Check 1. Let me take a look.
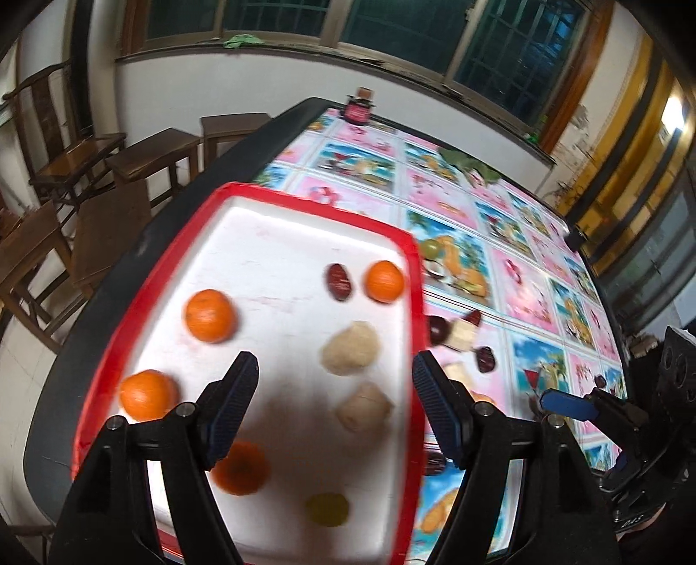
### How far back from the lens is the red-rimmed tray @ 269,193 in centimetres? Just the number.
25.4

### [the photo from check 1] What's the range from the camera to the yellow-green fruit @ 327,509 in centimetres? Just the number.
11.2

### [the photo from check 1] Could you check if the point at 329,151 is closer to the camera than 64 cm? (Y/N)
Y

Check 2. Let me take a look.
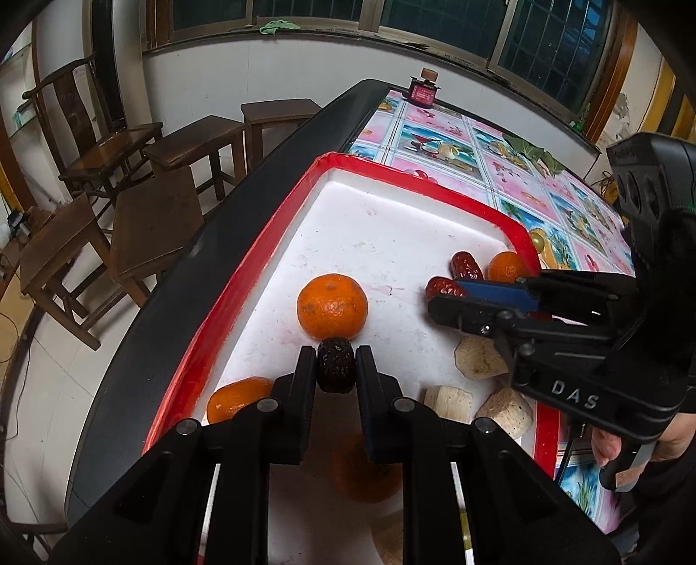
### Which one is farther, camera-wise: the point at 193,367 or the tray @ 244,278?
tray @ 244,278

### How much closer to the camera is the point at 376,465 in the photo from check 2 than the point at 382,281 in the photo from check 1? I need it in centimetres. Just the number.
12.4

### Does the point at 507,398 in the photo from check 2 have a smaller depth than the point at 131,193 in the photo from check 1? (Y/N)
Y

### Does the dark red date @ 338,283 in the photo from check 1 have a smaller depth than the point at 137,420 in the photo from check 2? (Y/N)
N

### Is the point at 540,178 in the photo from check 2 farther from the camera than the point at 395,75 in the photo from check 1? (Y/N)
N

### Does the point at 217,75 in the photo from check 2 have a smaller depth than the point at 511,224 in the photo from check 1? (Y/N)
N

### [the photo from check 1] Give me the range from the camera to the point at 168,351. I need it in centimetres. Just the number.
16.1

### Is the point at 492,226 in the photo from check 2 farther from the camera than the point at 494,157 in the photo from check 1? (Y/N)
N

